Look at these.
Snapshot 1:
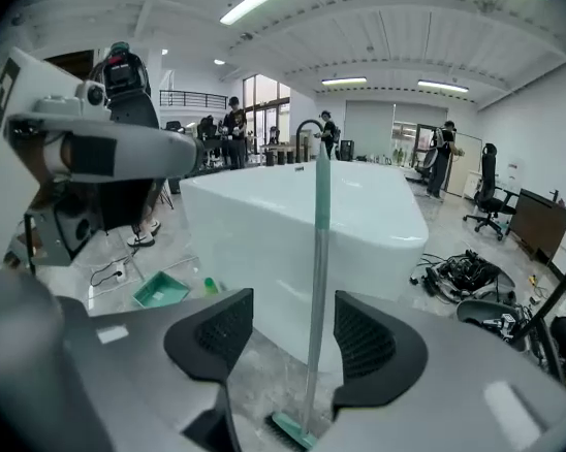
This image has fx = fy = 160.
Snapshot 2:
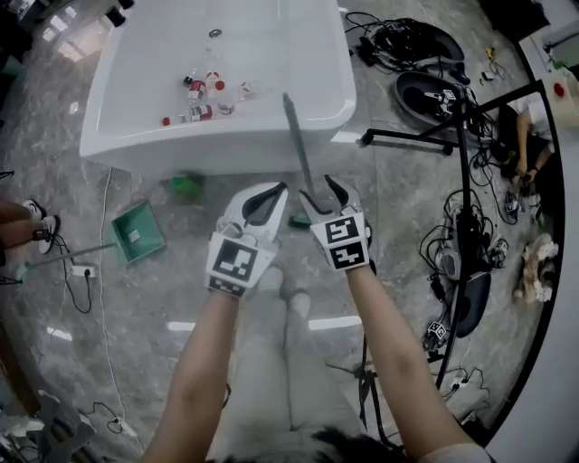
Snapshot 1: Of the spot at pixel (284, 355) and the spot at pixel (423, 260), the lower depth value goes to the spot at pixel (284, 355).
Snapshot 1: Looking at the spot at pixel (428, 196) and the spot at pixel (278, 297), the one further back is the spot at pixel (428, 196).
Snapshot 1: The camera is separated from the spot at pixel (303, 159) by four hundred twenty-four centimetres.
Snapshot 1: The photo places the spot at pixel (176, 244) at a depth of one hundred twenty-three centimetres.
